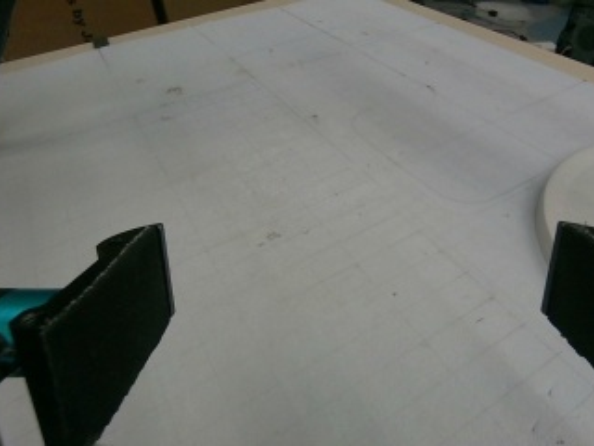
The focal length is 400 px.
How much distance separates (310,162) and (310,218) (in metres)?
0.062

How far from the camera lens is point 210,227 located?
0.871ft

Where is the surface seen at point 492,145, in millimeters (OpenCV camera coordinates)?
(151, -59, 304)

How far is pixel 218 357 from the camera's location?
19.9 centimetres

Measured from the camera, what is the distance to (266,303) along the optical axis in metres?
0.219

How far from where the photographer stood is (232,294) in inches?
8.88

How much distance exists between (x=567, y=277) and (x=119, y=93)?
17.17 inches

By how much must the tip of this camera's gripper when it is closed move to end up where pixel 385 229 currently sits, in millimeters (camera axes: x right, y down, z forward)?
(42, -2, 139)

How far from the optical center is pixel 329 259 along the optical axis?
0.779 feet

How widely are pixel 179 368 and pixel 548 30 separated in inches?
79.02

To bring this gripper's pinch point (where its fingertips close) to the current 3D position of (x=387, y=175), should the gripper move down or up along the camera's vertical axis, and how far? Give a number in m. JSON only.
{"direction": "up", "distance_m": 0.041}

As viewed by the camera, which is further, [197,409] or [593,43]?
[593,43]

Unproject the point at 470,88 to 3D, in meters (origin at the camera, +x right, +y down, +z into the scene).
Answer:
(0.163, -0.127, 0.371)

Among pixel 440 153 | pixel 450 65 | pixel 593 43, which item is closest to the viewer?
pixel 440 153

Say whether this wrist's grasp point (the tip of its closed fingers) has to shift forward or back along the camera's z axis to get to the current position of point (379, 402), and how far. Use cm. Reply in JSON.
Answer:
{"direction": "forward", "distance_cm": 6.4}

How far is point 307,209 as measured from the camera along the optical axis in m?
0.270

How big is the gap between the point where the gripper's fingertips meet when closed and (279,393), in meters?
0.103

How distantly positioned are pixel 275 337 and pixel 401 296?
7.0 centimetres

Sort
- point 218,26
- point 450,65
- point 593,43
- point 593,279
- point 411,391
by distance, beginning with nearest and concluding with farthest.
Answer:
point 593,279, point 411,391, point 450,65, point 218,26, point 593,43

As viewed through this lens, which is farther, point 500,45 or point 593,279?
point 500,45

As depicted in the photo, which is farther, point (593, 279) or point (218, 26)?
point (218, 26)

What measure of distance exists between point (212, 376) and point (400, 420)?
8.7cm

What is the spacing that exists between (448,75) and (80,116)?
359 millimetres

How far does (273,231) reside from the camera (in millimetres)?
258

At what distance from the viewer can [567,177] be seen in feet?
0.832

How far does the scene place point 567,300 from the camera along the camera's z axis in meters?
0.085

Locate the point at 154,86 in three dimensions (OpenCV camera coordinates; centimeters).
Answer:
(-14.7, -14.2, 42.4)
